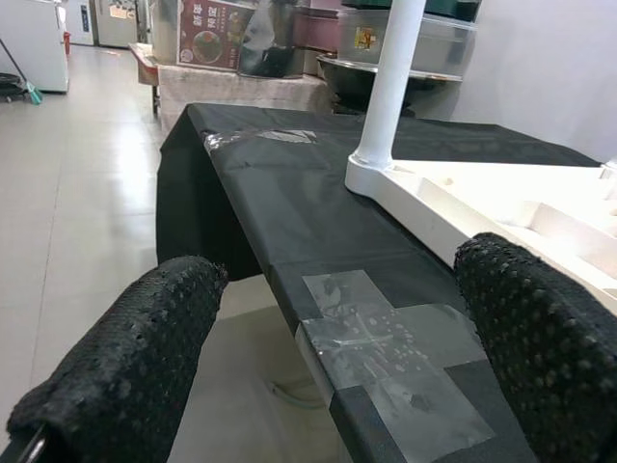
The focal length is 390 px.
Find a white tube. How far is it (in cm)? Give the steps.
Location: (373, 153)
Endpoints: (376, 78), (406, 86)
Size in pixels = sqrt((406 - 376)^2 + (86 - 78)^2) = 31 px
True size: about 3.3 cm
Distance = focal length * true size / size in pixels = 390 * 3.3 / 31 = 41.5 cm
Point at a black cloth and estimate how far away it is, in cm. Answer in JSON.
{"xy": [264, 204], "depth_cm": 39.5}
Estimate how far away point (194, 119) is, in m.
0.684
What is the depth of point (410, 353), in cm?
23.7
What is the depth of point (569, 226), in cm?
41.6
